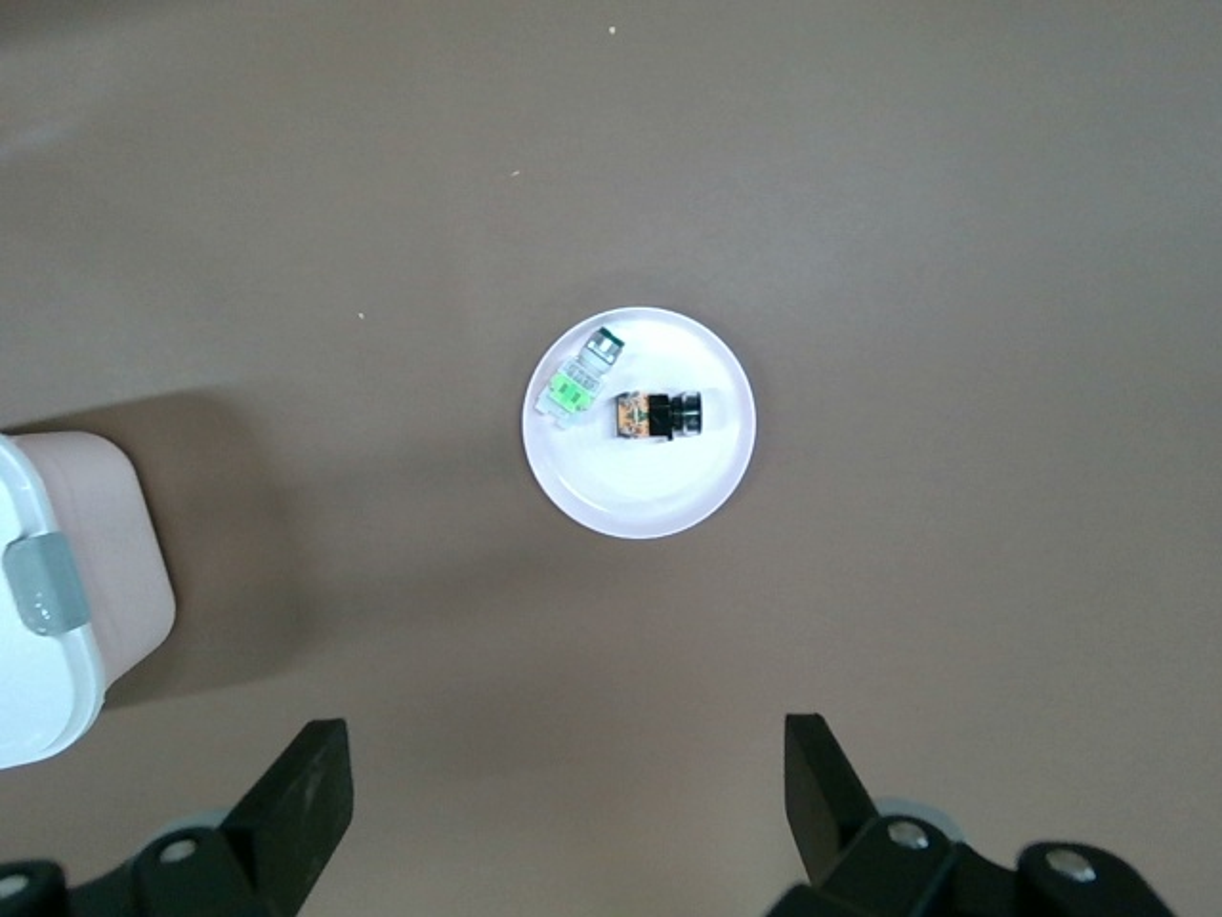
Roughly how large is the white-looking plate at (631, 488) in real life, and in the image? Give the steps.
Real size: about 18.5 cm
Opposite edges: (522, 423), (755, 423)
Apparent size = 755 - 522 = 233 px
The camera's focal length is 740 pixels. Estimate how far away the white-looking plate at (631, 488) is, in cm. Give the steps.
Distance from the camera = focal length * real size / apparent size = 740 * 18.5 / 233 = 58.8 cm
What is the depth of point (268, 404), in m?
0.604
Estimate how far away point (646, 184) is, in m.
0.571
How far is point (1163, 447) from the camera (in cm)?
59.3
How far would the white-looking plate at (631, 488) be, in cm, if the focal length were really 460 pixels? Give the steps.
Distance from the camera = focal length * real size / apparent size = 460 * 18.5 / 233 = 36.5 cm
